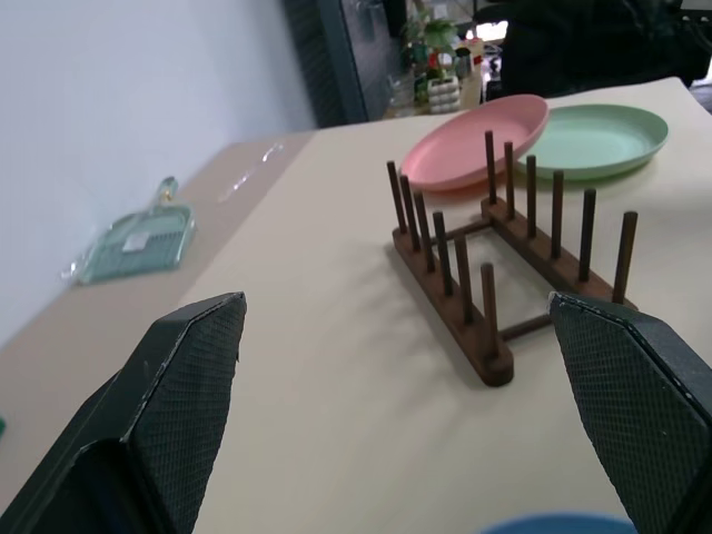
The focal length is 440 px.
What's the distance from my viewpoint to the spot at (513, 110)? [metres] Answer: 0.576 m
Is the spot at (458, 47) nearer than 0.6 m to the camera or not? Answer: No
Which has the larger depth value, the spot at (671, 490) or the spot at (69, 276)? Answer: The spot at (69, 276)
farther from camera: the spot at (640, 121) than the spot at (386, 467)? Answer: Yes
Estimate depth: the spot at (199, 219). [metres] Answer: 0.651 m
